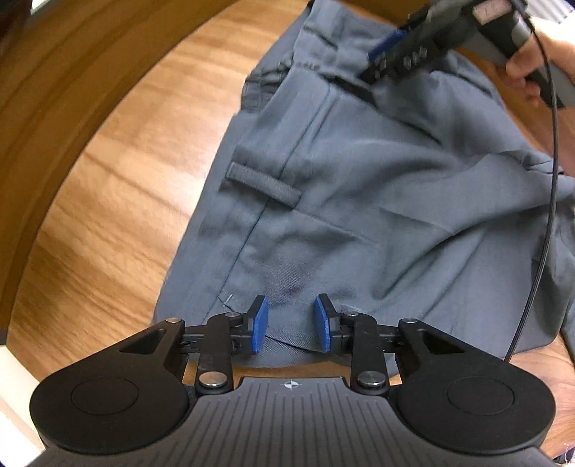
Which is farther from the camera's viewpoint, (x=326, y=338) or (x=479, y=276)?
(x=479, y=276)

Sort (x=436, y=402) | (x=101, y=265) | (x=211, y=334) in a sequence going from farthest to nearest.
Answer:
(x=101, y=265)
(x=211, y=334)
(x=436, y=402)

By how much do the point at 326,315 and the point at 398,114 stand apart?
19.0 centimetres

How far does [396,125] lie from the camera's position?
0.206m

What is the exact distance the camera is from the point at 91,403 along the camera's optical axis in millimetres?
42

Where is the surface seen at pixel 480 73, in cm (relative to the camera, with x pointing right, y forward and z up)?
(25.5, 24.4, 23.0)

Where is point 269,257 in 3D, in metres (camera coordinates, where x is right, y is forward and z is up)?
(-0.015, 0.163, -0.009)

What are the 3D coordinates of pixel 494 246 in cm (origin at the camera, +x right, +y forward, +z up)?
(19.5, 20.8, -0.5)

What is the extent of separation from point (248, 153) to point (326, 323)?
115 mm

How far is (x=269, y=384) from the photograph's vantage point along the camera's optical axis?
6.1cm

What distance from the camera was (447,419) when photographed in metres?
0.043

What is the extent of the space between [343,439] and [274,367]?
11.7 centimetres

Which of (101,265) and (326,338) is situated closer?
(326,338)

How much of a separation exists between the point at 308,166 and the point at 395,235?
0.076 m

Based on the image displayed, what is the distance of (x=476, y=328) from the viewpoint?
18.5 centimetres

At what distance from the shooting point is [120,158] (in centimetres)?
16.8

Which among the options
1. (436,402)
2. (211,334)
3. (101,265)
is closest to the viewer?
(436,402)

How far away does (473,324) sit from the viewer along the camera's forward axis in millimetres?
185

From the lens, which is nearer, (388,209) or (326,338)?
(326,338)

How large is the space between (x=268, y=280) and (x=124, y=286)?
3.84 inches

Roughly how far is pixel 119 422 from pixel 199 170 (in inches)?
6.64

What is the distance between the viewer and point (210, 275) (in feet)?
0.521

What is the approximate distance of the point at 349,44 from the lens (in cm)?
23.0
